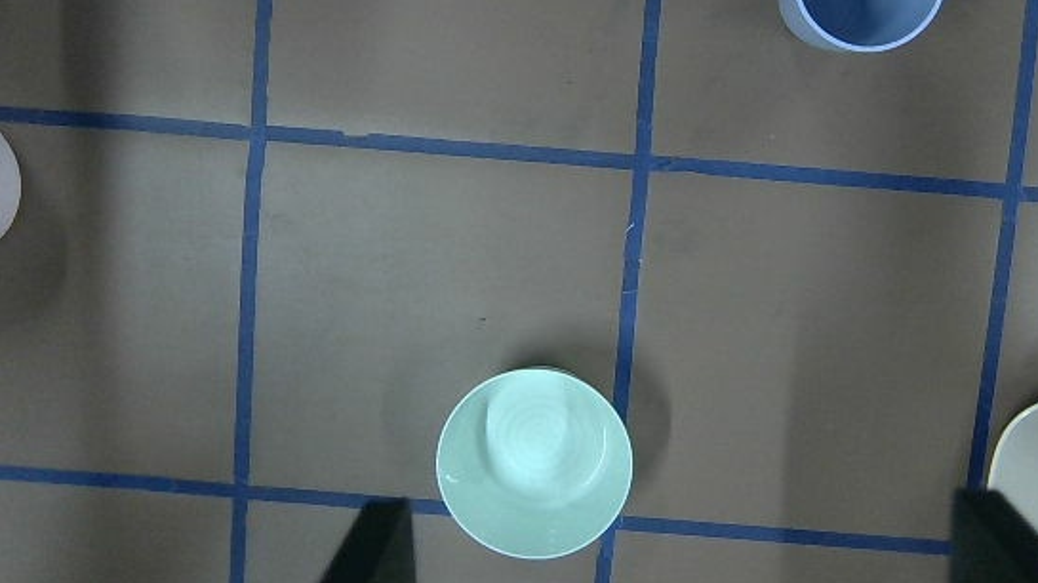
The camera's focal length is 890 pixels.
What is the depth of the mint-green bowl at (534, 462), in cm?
54.1
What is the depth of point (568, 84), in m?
0.553
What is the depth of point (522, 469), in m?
0.578
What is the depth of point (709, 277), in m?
0.566
